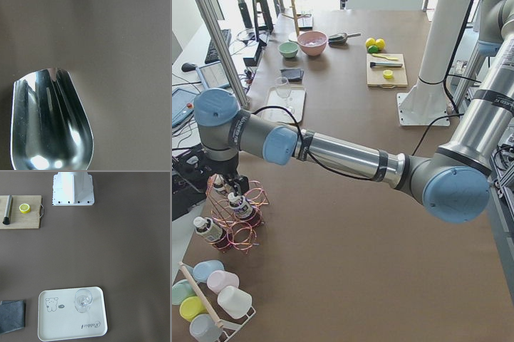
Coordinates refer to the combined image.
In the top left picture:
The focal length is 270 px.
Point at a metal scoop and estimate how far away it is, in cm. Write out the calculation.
Pixel: (52, 129)
Edge pixels: (10, 145), (93, 145)
Apparent size = 93 - 10 = 83 px
Physical size: about 9.8 cm
Distance = focal length * physical size / apparent size = 270 * 9.8 / 83 = 31.9 cm
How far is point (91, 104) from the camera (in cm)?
35.4
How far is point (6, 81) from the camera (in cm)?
35.5
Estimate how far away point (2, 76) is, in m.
0.355
